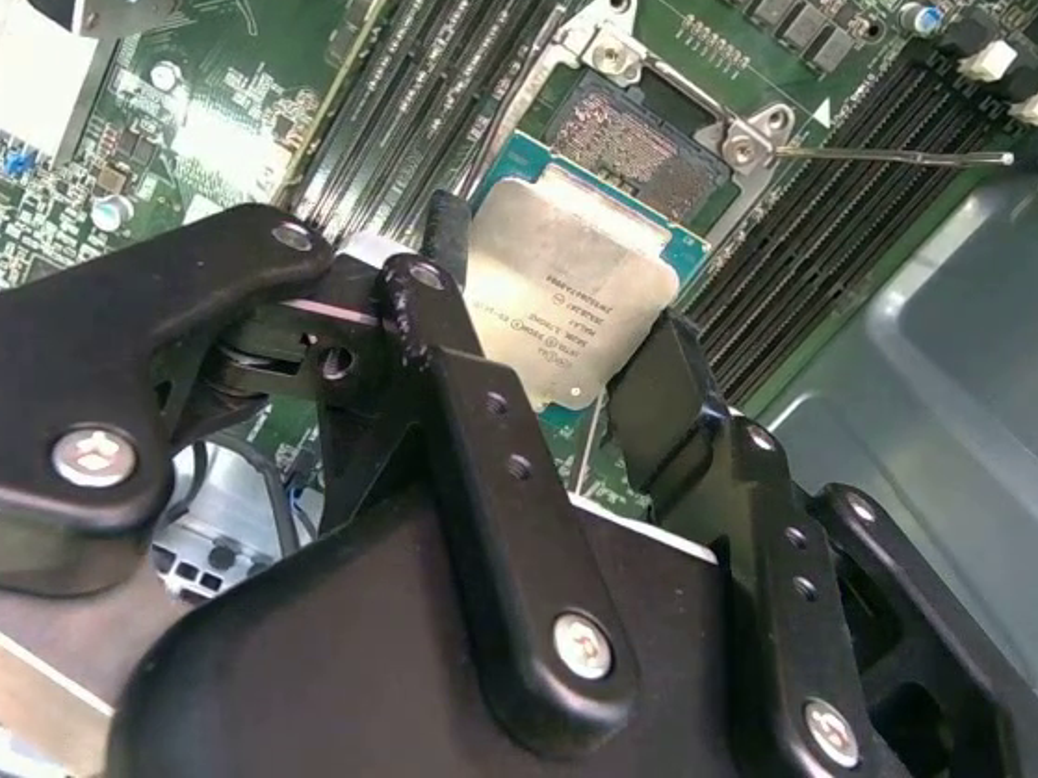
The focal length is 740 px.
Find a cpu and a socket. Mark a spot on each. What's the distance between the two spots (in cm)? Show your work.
Cpu: at (582, 286), depth ≈ 14.3 cm
Socket: at (648, 138), depth ≈ 20.7 cm
Gap in the image plane ≈ 5.2 cm
Depth gap = 20.7 - 14.3 = 6.4 cm
Distance = √(gap in the image plane² + depth gap²) = √(5.2² + 6.4²) = 8.2 cm
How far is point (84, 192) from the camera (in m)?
0.217
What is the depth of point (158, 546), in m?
0.285
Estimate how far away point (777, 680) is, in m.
0.069
